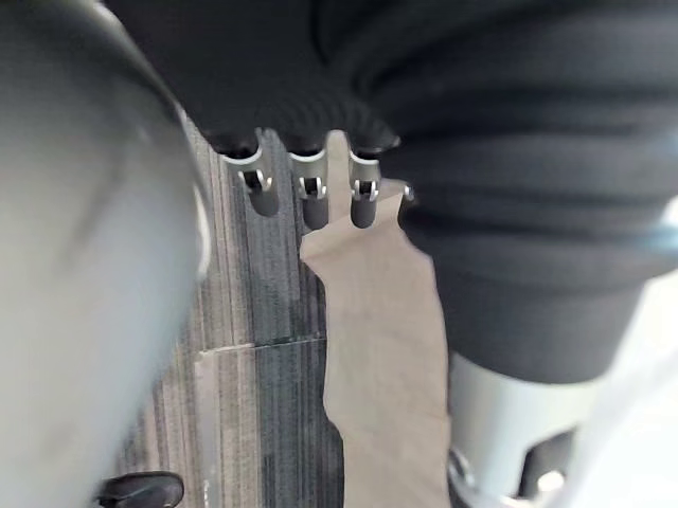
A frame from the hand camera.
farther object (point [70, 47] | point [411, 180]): Point [70, 47]
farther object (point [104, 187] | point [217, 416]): Point [217, 416]
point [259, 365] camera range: 58.2 centimetres
